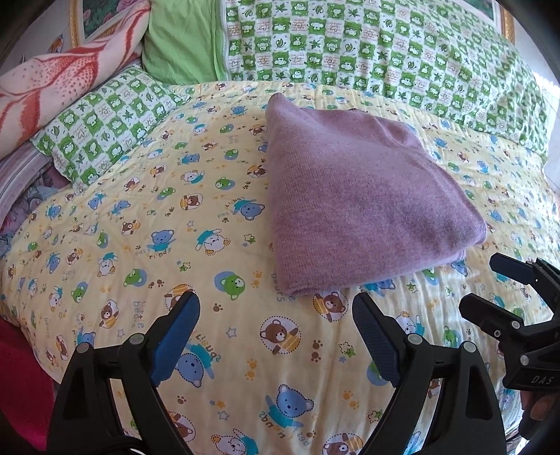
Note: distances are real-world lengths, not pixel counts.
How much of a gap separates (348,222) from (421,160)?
15.4 cm

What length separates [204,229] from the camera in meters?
0.24

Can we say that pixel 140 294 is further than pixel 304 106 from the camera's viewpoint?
No

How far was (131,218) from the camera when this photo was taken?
26.0cm

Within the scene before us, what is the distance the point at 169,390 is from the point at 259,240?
17.7cm

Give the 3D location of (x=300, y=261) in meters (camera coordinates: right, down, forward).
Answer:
(0.019, 0.021, 0.170)

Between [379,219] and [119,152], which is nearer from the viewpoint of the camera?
[379,219]

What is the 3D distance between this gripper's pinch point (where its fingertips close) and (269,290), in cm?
6.6

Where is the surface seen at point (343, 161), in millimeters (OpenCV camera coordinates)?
(68, -74, 202)

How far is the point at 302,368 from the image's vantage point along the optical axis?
14.7 cm

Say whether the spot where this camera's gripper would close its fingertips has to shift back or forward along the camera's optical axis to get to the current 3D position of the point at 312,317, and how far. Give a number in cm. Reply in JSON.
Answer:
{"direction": "forward", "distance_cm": 4.5}

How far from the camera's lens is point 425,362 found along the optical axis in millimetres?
52

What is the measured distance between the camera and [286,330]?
0.553ft

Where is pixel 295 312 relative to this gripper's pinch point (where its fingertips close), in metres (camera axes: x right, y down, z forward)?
(0.018, 0.033, 0.049)

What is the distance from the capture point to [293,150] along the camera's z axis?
0.22 m

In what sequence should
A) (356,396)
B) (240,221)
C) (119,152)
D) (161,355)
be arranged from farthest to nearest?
(119,152) → (240,221) → (356,396) → (161,355)

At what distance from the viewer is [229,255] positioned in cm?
22.1

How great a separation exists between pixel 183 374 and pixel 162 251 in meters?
0.14

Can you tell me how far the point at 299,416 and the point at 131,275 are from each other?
0.22 metres

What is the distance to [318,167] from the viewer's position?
195 millimetres

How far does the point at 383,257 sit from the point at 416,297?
6.9 centimetres

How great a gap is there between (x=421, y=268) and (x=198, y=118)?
0.49 metres

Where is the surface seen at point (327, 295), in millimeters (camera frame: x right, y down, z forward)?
(47, 56, 187)

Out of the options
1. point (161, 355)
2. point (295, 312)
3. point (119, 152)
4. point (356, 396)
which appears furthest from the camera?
point (119, 152)

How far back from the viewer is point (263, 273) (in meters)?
0.21

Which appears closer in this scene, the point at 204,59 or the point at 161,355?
the point at 161,355

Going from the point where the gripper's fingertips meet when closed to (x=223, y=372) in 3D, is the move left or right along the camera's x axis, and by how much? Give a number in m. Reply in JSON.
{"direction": "left", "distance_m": 0.042}
